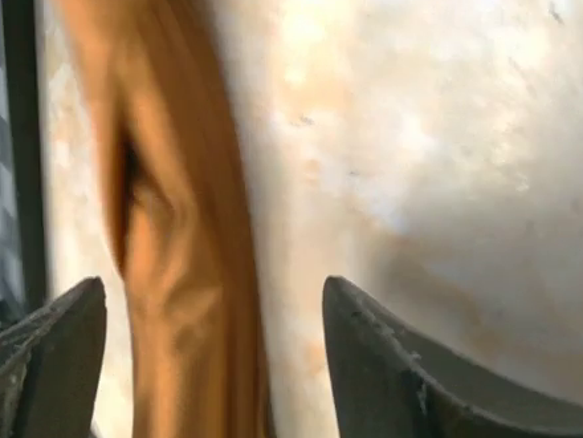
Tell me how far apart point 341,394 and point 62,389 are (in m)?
0.060

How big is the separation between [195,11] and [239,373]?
12.2cm

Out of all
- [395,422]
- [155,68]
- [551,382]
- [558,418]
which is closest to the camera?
[558,418]

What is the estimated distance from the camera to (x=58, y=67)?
32.0cm

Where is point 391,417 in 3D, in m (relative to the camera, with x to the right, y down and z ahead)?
(0.015, 0.031, 0.093)

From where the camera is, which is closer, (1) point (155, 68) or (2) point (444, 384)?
(2) point (444, 384)

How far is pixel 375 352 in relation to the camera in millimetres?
101

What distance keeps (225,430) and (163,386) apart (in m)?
0.024

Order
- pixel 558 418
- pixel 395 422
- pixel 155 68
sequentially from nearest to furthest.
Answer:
pixel 558 418, pixel 395 422, pixel 155 68

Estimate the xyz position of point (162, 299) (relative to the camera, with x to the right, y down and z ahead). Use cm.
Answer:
(-4.2, 2.6, 18.3)

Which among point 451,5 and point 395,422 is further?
point 451,5

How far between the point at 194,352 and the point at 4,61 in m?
0.258

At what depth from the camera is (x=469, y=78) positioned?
0.405ft

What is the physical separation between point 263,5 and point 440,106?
6.9 centimetres

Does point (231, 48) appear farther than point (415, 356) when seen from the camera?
Yes

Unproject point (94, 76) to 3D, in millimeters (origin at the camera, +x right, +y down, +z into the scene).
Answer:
(-64, -46, 178)

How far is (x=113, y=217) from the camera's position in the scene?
195mm

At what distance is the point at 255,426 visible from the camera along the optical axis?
18.6 centimetres

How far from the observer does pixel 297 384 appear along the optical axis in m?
0.189

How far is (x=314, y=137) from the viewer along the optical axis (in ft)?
0.535

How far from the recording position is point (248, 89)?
0.182 meters

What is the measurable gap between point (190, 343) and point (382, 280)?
0.227ft

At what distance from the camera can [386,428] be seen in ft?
0.315
